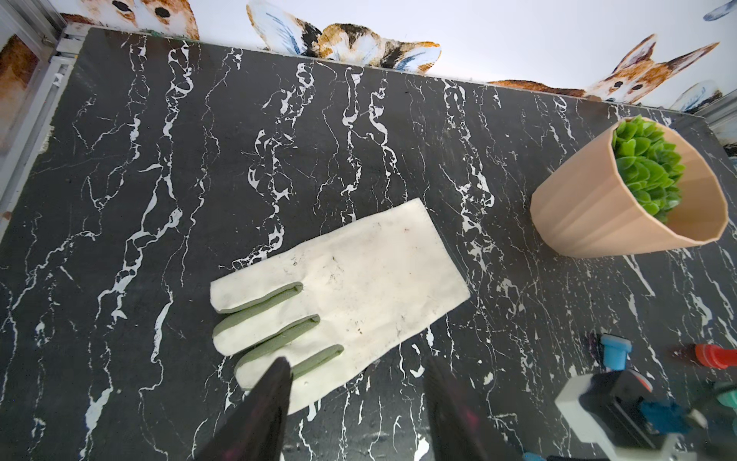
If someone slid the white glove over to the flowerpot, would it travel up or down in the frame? up
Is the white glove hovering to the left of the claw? Yes
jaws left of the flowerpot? Yes
